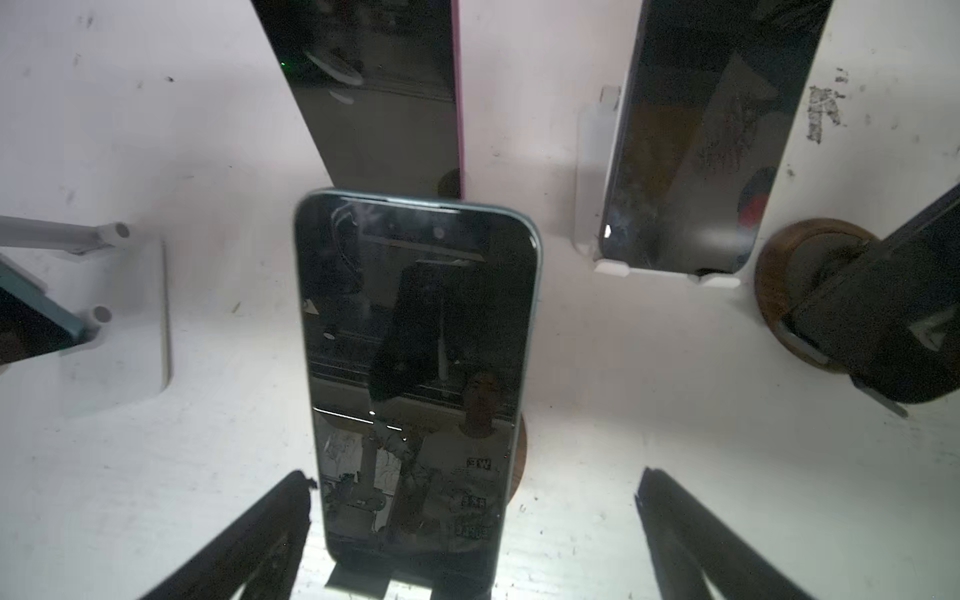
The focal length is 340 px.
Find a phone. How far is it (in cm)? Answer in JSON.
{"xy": [421, 273], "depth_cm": 9.5}
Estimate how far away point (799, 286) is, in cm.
20.9
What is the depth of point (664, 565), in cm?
8.3
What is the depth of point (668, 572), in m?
0.08
